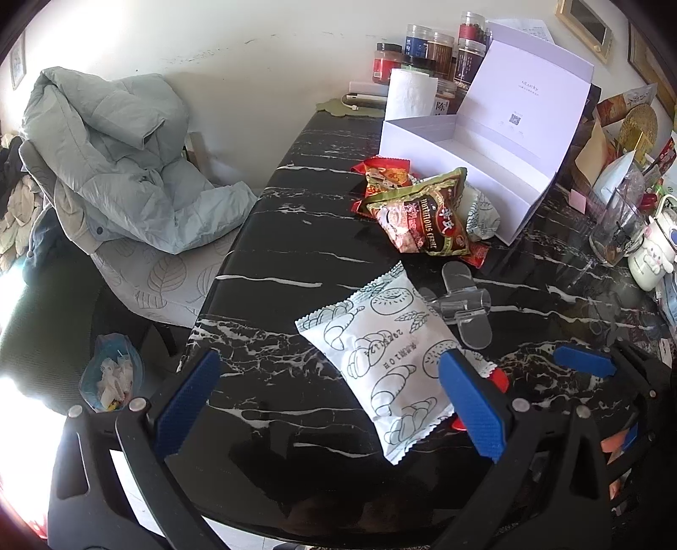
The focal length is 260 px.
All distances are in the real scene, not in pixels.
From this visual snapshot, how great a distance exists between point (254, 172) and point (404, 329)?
0.808 meters

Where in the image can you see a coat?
(118, 156)

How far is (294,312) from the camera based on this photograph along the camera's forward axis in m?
0.192

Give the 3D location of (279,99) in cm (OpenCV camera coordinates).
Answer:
(-14.0, -47.7, 59.8)

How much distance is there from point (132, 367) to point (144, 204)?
0.478m

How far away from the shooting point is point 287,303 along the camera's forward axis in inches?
7.78

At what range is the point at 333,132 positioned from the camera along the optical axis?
417 mm

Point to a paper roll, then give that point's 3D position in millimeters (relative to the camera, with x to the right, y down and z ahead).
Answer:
(411, 92), at (129, -285, 330)

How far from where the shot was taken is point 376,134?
418 mm

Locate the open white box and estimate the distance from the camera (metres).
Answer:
[487,139], 0.374 metres

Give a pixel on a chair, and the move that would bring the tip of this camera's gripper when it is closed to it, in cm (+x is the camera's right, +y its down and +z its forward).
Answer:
[160,275], offset (-40.9, -2.4, 40.3)

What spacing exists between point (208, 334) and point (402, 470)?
6.51 inches

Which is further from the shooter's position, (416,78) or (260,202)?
(416,78)

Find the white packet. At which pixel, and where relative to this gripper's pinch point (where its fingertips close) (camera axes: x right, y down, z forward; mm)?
(381, 359), offset (27, 13, 2)

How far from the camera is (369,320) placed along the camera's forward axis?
0.150m

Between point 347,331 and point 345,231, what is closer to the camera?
point 347,331

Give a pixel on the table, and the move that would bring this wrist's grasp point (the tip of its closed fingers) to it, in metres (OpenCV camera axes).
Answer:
[295, 262], offset (-0.030, -0.042, 0.093)

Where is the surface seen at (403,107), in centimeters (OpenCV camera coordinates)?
(11.9, -27.0, 35.4)

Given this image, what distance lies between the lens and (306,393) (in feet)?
0.506

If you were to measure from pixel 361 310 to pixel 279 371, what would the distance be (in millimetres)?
69

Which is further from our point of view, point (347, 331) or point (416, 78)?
point (416, 78)

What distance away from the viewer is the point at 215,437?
0.131 metres

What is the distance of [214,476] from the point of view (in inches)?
4.46
